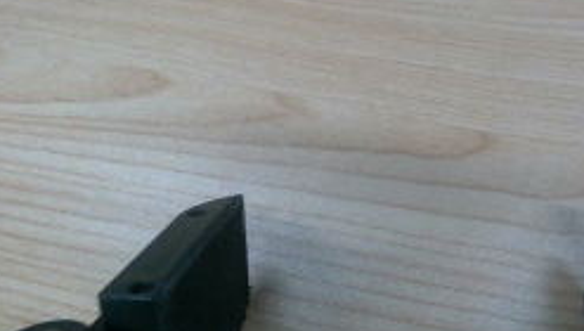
Need depth of the surface at (299,161) from the camera. Measure in cm. Roughly is fine. Leave out the unit. Answer: 12
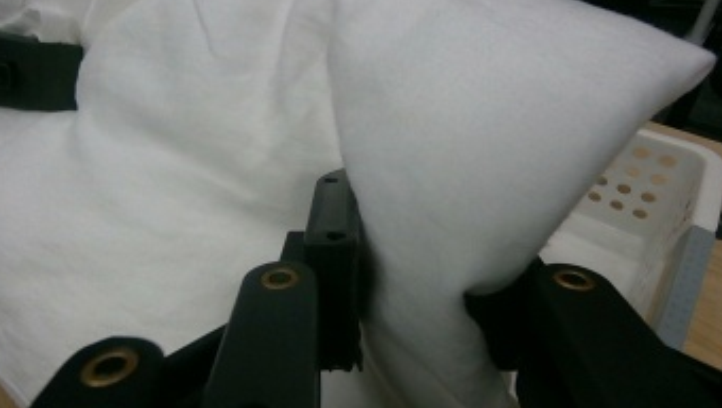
Need depth of the surface at (18,319) from the camera. Measure in cm. Roughly is fine. Leave out the unit. Answer: 14
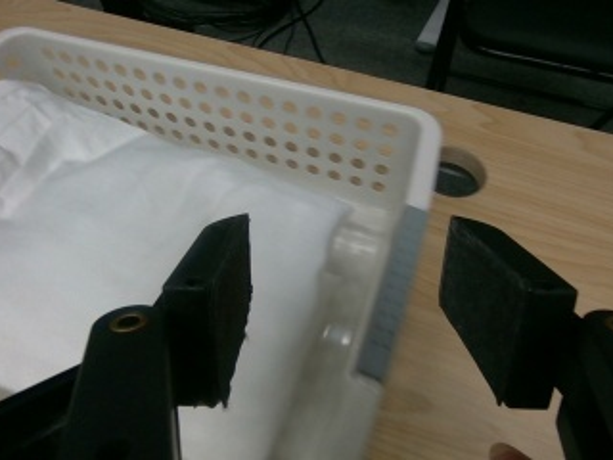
Need depth of the surface at (531,161) from the camera. Measure in cm. Roughly is fine. Leave out the unit. Answer: 31
